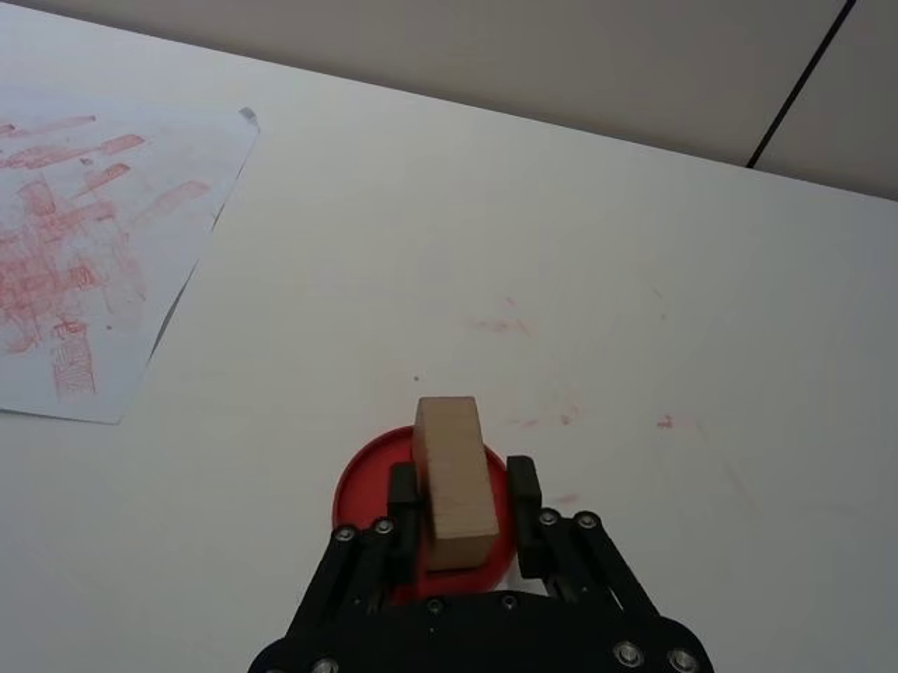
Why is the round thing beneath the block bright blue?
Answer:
The round thing beneath the block is actually red, not blue.
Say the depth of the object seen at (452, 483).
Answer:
Roughly 16.4 cm from the viewpoint.
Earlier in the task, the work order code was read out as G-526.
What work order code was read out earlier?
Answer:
G-526
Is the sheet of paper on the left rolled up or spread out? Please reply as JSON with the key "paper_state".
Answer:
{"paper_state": "spread out"}
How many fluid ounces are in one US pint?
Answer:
One US pint contains 16 US fluid ounces.
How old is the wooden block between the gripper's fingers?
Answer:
Can't tell from the photo.
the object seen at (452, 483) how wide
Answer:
I'd put it at 2.1 cm.
